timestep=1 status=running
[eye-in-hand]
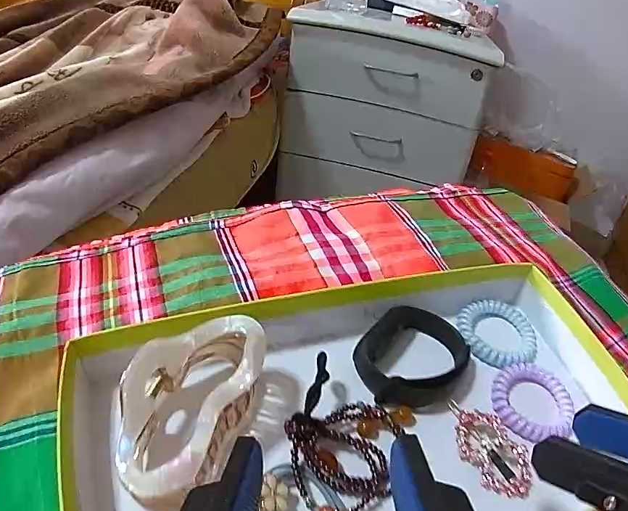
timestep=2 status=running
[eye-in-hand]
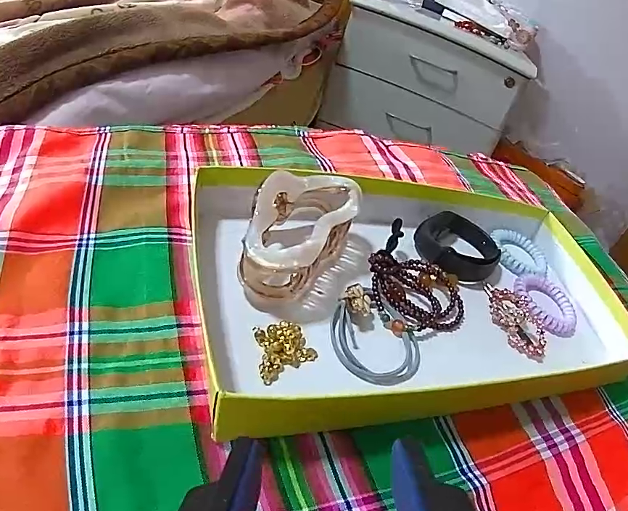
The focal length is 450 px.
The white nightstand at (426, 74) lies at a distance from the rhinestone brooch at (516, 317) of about 29.1 inches.
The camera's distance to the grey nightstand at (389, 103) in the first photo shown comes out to 32.3 inches.
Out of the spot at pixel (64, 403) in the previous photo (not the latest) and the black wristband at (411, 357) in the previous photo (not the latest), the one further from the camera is the black wristband at (411, 357) in the previous photo (not the latest).
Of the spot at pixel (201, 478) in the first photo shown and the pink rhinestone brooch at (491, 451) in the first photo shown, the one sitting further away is the pink rhinestone brooch at (491, 451) in the first photo shown.
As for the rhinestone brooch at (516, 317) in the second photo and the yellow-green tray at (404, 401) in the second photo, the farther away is the rhinestone brooch.
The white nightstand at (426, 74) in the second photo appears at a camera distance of 33.8 inches.
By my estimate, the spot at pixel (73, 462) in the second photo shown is 5.4 inches from the camera.
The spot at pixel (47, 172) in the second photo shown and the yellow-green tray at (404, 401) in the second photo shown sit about 10.0 inches from each other.
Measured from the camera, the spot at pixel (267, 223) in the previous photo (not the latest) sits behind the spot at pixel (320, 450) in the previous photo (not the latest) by 5.0 inches.
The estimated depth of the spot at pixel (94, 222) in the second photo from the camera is 9.2 inches.
